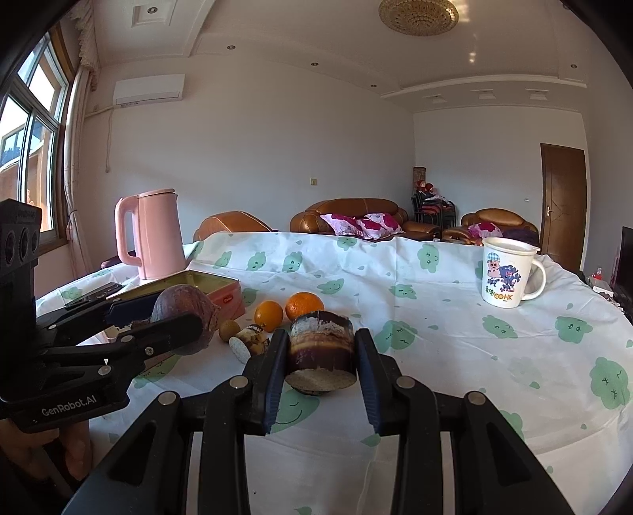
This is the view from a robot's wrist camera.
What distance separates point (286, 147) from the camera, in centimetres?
Point (286, 147) sits about 273.6 cm away.

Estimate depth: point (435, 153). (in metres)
About 3.935 m from the camera.

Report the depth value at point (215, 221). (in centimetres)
That's 156.8 cm.

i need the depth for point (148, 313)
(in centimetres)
Roughly 14.9 cm from the viewpoint.

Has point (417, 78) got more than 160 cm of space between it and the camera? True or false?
True.

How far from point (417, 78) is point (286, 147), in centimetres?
Just about 242.4 cm.

